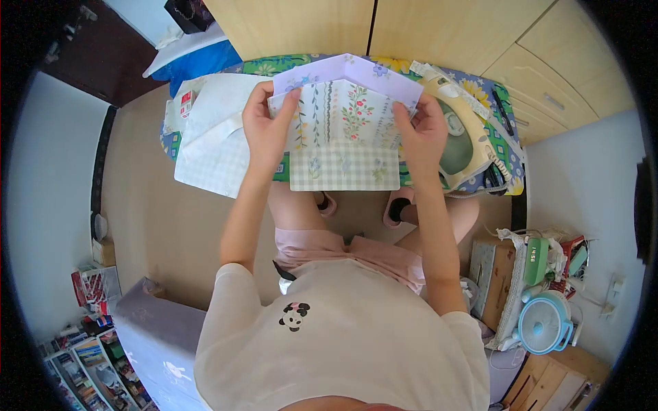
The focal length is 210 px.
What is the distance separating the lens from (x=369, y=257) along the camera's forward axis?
0.52m

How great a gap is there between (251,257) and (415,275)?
39.3cm

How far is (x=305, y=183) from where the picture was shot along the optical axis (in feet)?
1.26

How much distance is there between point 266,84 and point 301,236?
0.35 meters

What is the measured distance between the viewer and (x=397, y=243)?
0.58 metres

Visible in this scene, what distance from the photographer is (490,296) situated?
0.61 meters

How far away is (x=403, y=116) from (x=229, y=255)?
1.075 feet

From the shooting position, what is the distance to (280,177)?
38.2cm

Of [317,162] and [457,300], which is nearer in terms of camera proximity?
[457,300]

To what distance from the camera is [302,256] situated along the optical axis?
1.665 feet

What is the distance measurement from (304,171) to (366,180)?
0.376 ft

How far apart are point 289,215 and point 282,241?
0.07m

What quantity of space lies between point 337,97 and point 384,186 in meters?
0.18

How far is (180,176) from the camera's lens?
37.6 centimetres

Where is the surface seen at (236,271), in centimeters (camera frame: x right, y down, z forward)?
(-15.2, 10.1, 31.3)

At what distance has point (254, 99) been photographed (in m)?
0.21

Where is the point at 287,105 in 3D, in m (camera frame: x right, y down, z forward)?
(-0.049, -0.123, 0.222)

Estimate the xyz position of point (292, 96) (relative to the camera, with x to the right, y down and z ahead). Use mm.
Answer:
(-43, -135, 221)

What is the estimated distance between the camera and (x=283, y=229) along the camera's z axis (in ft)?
1.63
